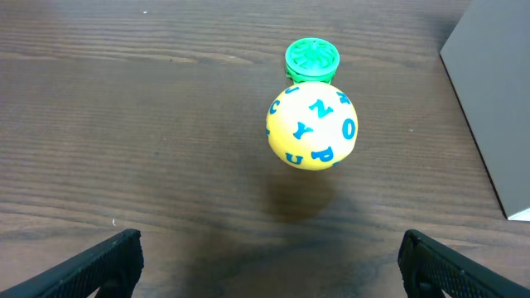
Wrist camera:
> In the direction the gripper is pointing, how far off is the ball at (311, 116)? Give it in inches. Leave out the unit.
3.5
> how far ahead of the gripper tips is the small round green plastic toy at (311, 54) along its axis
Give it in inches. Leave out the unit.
7.9
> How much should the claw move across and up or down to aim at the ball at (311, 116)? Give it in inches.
right: 1.1; up: 0.7
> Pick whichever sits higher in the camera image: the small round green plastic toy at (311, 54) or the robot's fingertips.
the small round green plastic toy at (311, 54)
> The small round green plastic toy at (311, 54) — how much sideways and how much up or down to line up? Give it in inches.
right: 1.7; up: 1.6
